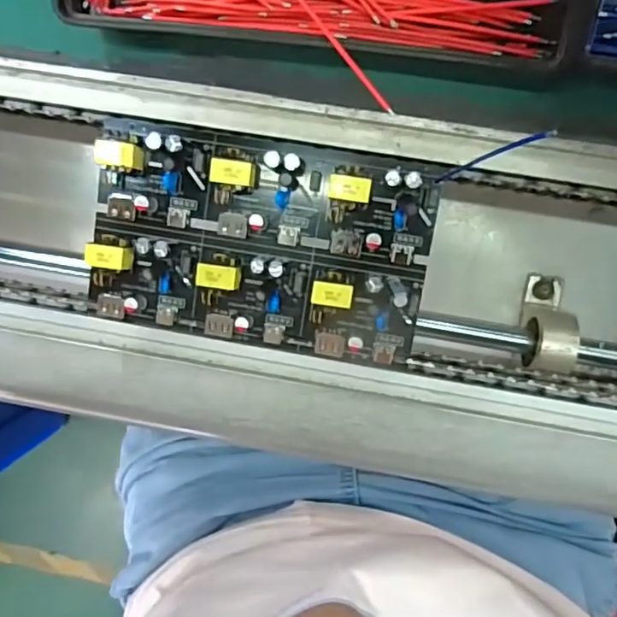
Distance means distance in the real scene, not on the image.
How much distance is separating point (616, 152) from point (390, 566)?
0.216m

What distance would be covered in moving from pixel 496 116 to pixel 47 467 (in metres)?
1.160

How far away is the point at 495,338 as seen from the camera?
0.327 metres

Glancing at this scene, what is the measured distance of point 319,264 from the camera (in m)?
0.259

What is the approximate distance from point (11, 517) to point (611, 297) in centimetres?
115.4

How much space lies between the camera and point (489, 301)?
0.357 meters

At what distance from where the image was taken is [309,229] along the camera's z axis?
0.844ft

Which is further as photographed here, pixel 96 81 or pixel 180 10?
pixel 96 81

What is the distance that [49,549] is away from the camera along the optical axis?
1.126 meters

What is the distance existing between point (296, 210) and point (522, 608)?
0.219 meters

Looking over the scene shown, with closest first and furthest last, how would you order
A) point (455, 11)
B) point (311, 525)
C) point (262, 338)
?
1. point (455, 11)
2. point (262, 338)
3. point (311, 525)

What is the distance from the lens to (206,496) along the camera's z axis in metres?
0.405

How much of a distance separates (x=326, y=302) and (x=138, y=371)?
9.6 cm

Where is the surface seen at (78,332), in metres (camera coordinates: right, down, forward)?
(-0.110, 0.011, 0.268)

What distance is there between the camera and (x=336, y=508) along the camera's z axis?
367 mm

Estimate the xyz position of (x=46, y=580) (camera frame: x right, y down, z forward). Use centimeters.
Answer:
(-52.9, 55.0, 113.9)

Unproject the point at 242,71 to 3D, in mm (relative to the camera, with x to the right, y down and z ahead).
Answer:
(-28, -101, 240)

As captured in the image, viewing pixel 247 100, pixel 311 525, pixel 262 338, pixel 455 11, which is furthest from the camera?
pixel 311 525

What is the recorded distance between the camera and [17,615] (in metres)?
1.021

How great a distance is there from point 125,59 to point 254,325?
0.129 meters

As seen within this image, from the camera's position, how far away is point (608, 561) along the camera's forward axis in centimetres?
38.3

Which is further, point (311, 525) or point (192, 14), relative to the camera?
point (311, 525)

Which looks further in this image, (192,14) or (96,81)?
(96,81)
